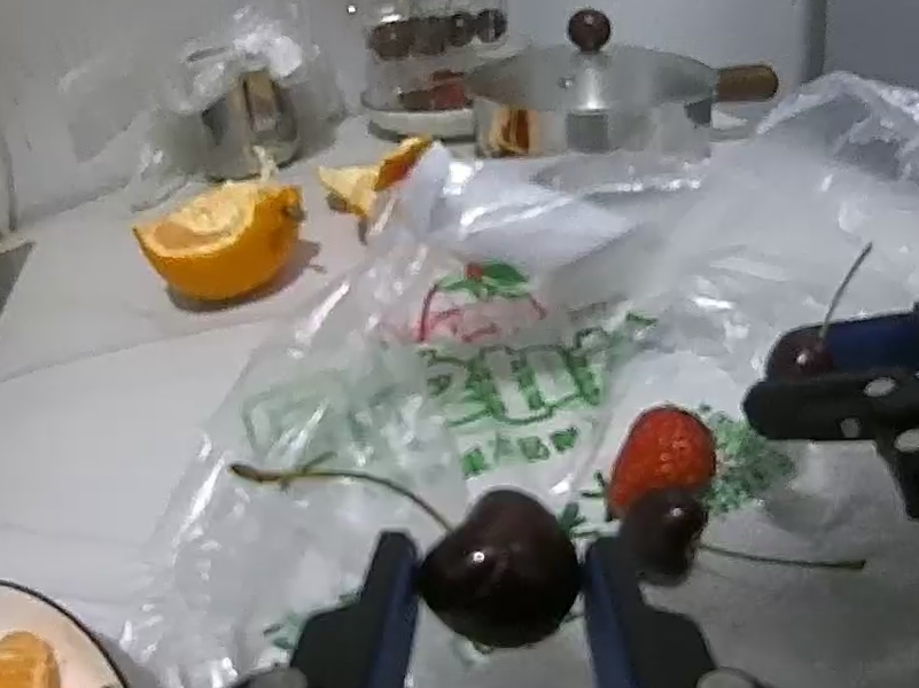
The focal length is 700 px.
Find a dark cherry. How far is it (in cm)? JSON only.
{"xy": [503, 580], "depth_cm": 11.4}
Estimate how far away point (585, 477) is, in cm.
24.4
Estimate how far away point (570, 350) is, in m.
0.294
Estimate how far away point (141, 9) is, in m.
0.488
